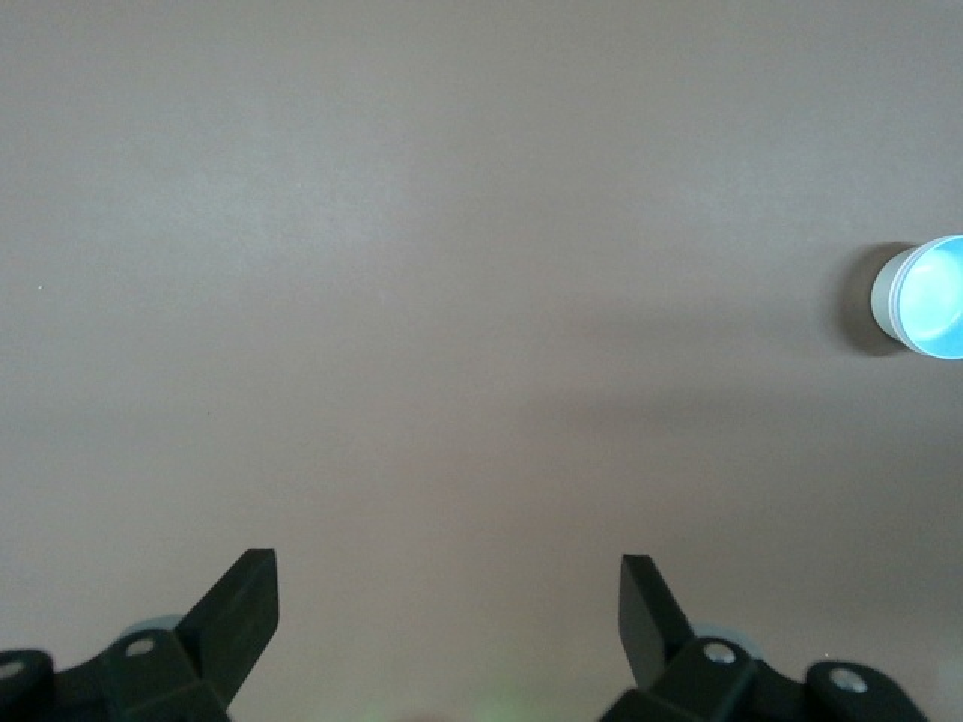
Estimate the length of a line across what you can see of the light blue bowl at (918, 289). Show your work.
Actual span ≈ 10.1 cm
Edge pixels: (917, 247), (917, 352)
Span in pixels = 352 − 247 = 105 px
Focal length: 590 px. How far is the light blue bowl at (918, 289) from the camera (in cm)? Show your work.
Depth = focal length × actual span ÷ span in pixels = 590 × 10.1 ÷ 105 = 56.8 cm
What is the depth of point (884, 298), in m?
0.58
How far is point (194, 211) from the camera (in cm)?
57.5
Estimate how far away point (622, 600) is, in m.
0.15
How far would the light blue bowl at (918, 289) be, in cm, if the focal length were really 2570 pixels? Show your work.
Depth = focal length × actual span ÷ span in pixels = 2570 × 10.1 ÷ 105 = 247.2 cm
